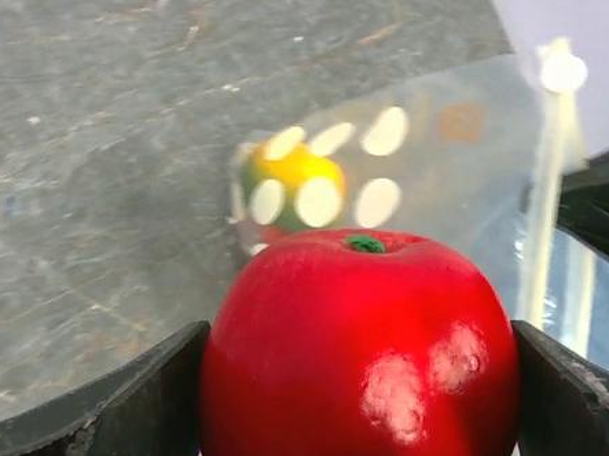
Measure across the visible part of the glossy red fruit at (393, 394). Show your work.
Real span ≈ 6.8 cm
Edge pixels: (201, 394), (517, 394)
Span in the image = 517 - 201 = 316 px
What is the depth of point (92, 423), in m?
0.082
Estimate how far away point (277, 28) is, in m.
0.538
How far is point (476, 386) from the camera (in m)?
0.106
